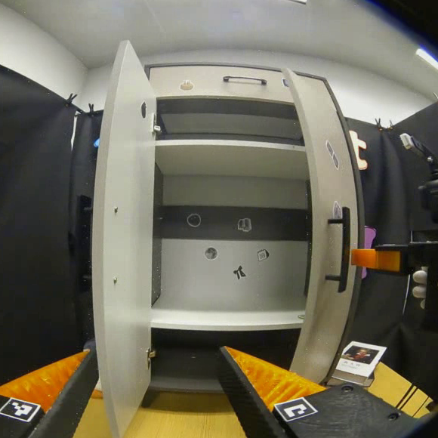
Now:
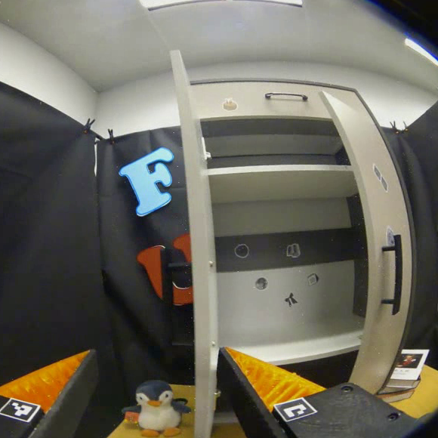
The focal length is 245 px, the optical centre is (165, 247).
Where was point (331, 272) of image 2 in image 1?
[283, 250]
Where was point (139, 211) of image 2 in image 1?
hidden
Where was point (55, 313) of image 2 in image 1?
[21, 272]
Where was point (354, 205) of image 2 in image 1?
[308, 184]
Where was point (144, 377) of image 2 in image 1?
hidden
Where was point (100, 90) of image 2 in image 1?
[90, 67]
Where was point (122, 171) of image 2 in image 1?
[97, 141]
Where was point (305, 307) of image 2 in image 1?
[253, 281]
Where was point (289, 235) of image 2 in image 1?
[243, 210]
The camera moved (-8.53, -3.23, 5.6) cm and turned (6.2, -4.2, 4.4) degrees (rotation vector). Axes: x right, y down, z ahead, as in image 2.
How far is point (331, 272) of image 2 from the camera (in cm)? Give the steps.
Same point in image 1: (283, 250)
Lens distortion: too large to triangulate
Depth by eye ≈ 62.0 cm
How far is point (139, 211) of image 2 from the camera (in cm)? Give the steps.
Same point in image 1: hidden, so can't triangulate
Depth by eye ≈ 112.0 cm
